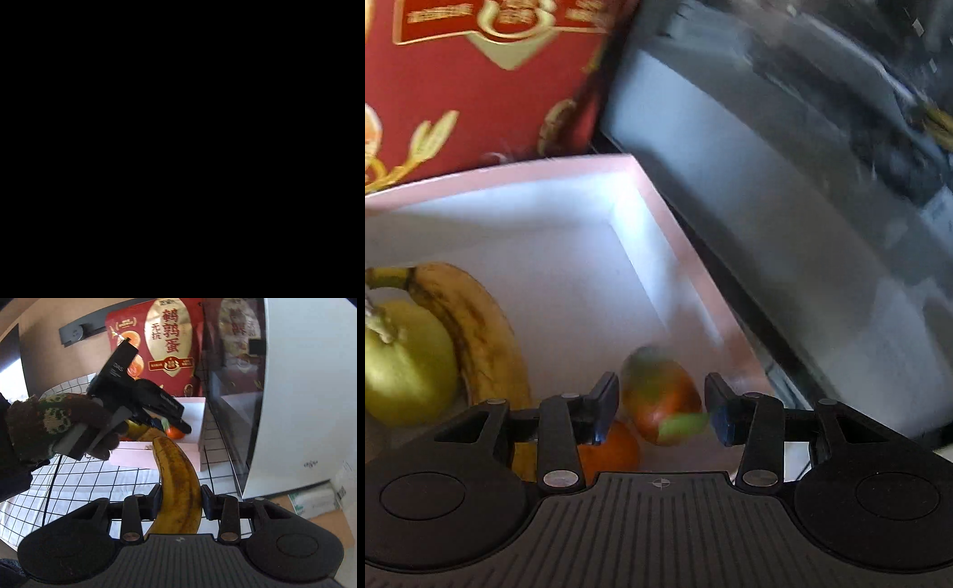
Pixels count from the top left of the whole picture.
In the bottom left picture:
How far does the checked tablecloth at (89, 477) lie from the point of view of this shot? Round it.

I'd say 13 inches.

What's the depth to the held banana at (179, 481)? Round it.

5 inches, roughly.

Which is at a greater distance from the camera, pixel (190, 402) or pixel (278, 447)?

Pixel (190, 402), by depth.

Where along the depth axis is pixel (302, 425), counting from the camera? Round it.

Maybe 6 inches.

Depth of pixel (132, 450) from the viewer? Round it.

Somewhere near 12 inches.

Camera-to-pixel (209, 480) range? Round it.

About 12 inches from the camera.

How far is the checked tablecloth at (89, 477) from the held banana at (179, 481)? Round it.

Looks like 12 inches.

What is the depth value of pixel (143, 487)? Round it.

12 inches, roughly.

